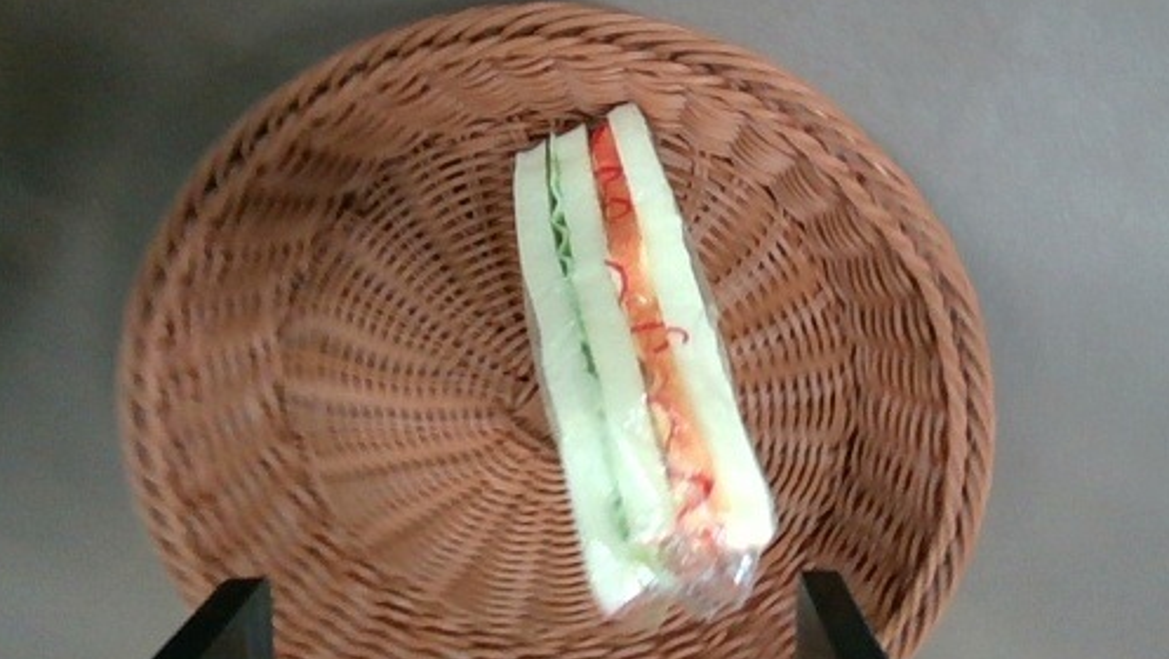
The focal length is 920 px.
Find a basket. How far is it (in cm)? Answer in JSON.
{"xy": [330, 358], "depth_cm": 33.8}
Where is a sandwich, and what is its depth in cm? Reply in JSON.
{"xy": [638, 368], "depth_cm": 25.1}
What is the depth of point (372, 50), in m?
0.27
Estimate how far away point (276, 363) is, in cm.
33.8
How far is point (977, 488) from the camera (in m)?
0.30
